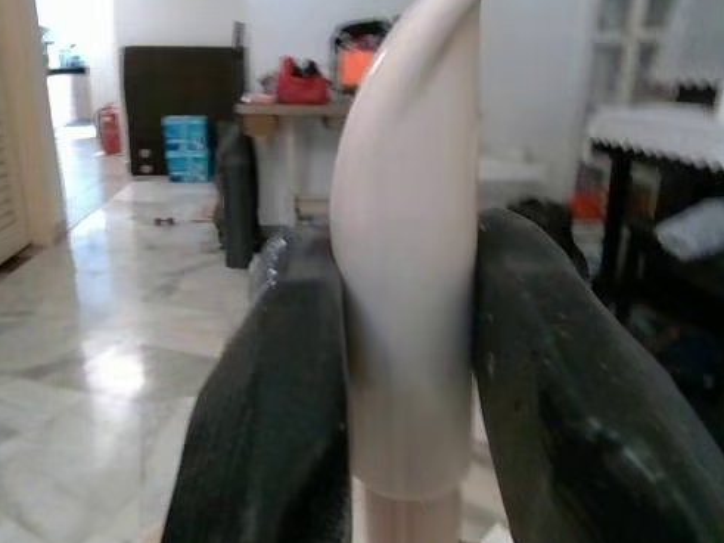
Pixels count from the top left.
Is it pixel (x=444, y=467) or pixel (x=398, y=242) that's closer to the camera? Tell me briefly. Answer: Pixel (x=398, y=242).
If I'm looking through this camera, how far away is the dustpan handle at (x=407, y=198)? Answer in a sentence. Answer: That's 78 millimetres.
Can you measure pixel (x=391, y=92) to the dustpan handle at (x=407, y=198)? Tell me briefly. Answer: 14 millimetres or so.
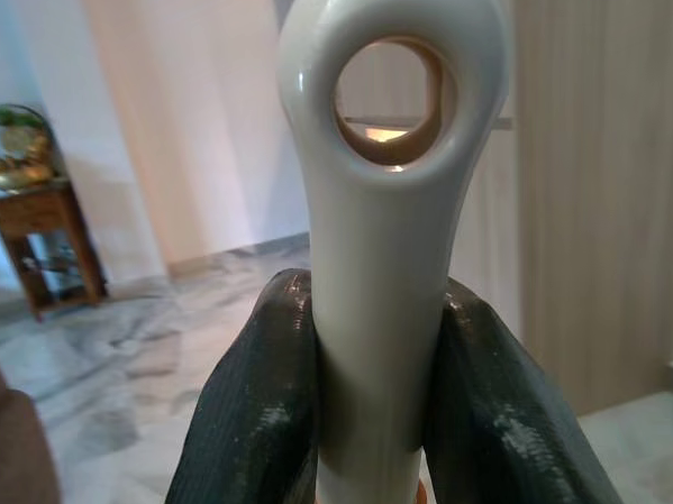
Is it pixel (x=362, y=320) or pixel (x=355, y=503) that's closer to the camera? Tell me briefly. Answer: Pixel (x=362, y=320).
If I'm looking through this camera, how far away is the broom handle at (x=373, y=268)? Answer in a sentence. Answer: That's 61 millimetres.
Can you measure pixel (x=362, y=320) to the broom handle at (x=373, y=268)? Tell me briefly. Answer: 8 millimetres or so.
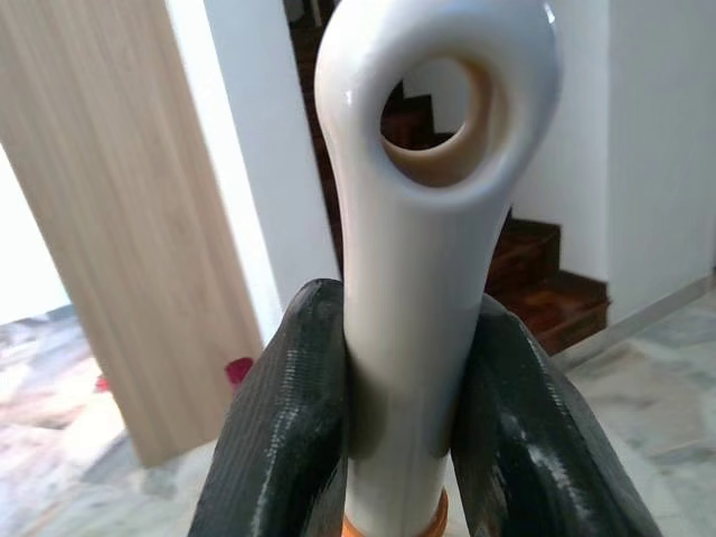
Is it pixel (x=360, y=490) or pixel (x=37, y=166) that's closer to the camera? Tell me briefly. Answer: Pixel (x=360, y=490).
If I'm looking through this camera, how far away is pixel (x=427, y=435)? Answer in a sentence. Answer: That's 75 millimetres.
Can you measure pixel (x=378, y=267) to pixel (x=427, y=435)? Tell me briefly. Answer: 32 millimetres or so.
